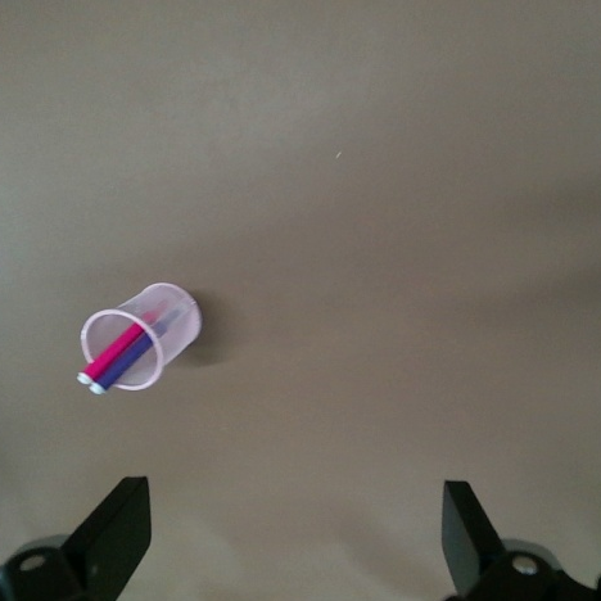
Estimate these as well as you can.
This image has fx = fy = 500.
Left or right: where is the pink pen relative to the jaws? left
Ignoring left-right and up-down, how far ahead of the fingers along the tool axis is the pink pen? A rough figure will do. 0.34 m
